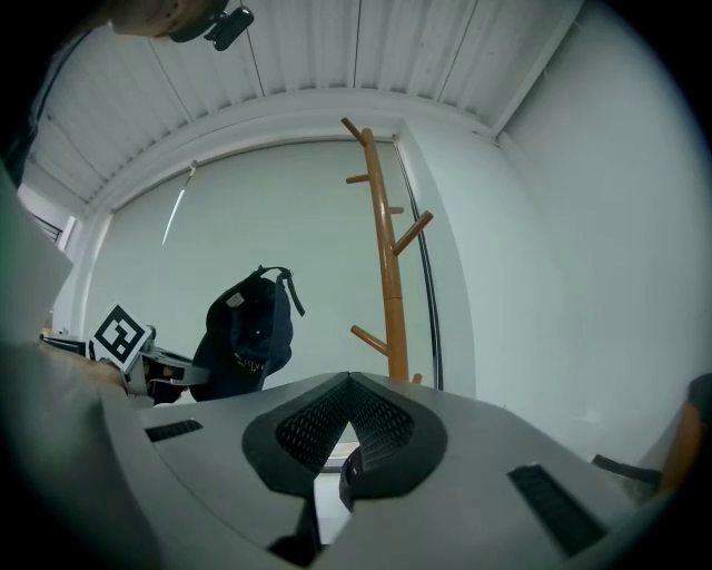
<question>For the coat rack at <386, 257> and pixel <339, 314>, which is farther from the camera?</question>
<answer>pixel <339, 314></answer>
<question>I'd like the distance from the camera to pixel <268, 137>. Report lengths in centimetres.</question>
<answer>90.4 cm</answer>
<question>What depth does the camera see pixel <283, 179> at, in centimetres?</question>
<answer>87.3 cm</answer>
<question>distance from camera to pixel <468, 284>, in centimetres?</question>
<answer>59.4 cm</answer>
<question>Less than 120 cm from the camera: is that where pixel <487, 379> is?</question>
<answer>yep</answer>
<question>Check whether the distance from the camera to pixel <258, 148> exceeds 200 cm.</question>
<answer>nope</answer>
